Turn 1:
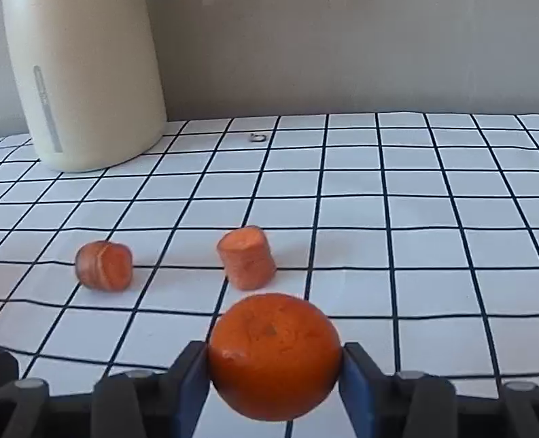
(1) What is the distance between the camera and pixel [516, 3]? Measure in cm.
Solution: Close to 41.9 cm.
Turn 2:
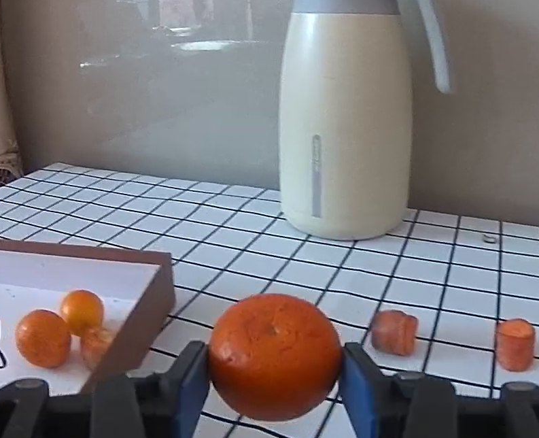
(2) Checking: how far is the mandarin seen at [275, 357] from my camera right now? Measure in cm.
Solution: 12.7 cm, roughly.
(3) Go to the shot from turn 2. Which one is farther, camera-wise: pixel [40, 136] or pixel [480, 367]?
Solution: My answer is pixel [40, 136].
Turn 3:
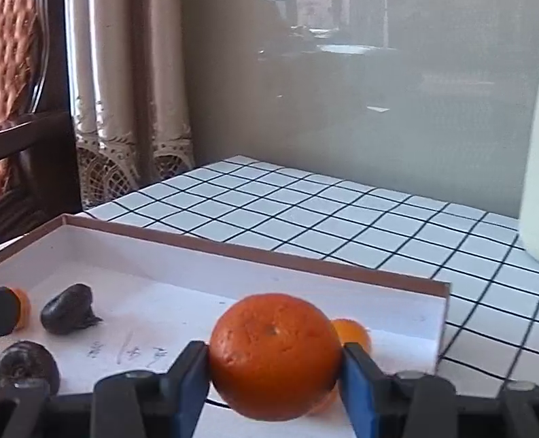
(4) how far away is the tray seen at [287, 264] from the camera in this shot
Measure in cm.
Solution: It's 35.8 cm away.
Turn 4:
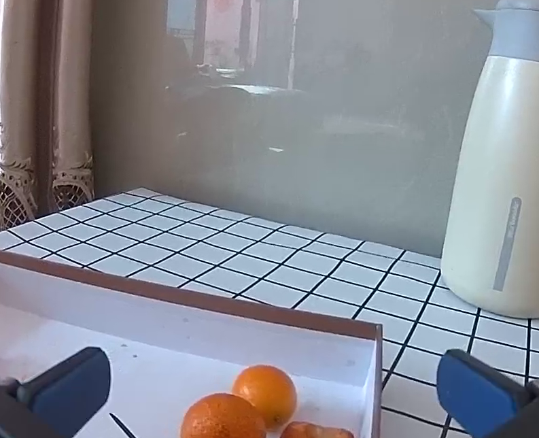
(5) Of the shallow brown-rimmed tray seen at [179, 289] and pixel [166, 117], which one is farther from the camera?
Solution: The more distant is pixel [166, 117].
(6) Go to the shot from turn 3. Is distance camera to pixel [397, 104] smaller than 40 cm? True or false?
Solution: False.
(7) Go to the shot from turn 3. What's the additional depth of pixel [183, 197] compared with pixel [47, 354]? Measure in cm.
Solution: Approximately 32.5 cm.
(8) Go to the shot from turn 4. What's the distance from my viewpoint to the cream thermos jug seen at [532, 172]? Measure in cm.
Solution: Depth: 36.6 cm.
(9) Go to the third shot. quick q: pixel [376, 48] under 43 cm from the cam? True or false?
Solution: False.
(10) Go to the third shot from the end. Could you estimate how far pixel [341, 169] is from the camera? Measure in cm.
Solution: Pixel [341, 169] sits about 46.3 cm away.
